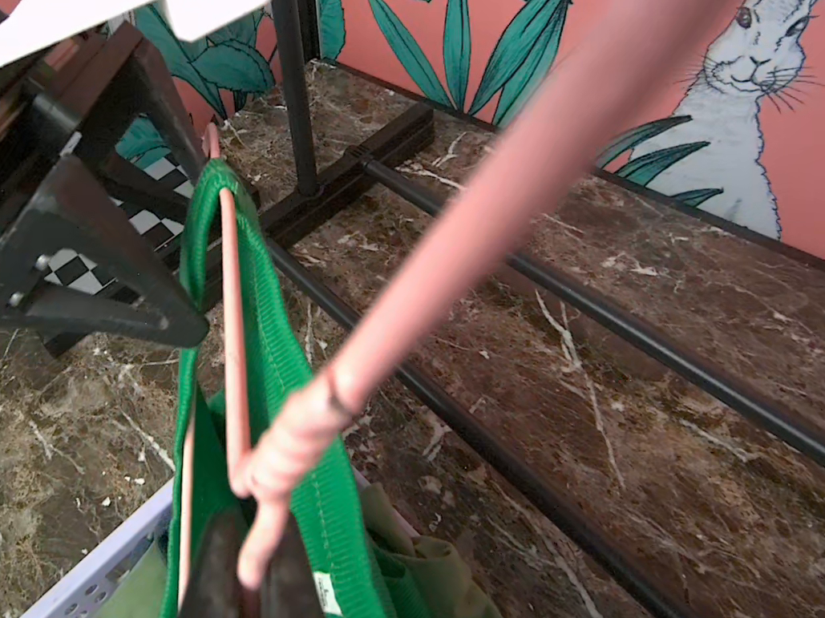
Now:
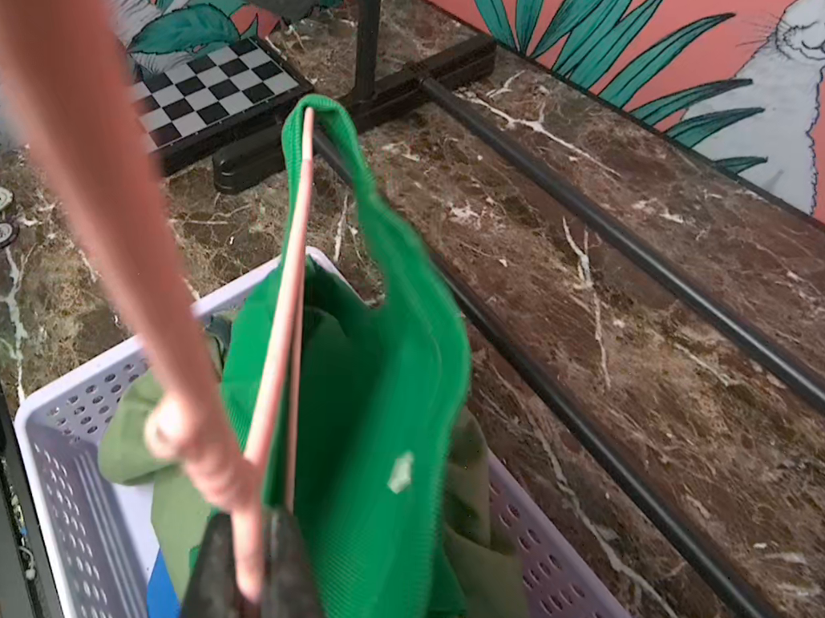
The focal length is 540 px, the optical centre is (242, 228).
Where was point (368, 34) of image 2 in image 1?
[300, 126]
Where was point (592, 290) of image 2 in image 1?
[582, 371]
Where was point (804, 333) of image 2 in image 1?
[808, 382]
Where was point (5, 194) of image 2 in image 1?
out of view
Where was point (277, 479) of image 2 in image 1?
moved
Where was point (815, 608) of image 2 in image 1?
out of view
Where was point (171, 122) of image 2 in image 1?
hidden
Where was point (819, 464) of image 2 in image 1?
out of view
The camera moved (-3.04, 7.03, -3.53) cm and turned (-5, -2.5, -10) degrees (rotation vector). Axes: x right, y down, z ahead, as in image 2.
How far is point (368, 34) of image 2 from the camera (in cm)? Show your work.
Match in image 1: (300, 126)
Lens distortion: small, but non-square pixels can throw off triangulation
Estimated depth ≈ 56.9 cm
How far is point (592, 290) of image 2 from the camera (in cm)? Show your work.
Match in image 1: (582, 371)
Lens distortion: small, but non-square pixels can throw off triangulation
Estimated depth ≈ 48.4 cm
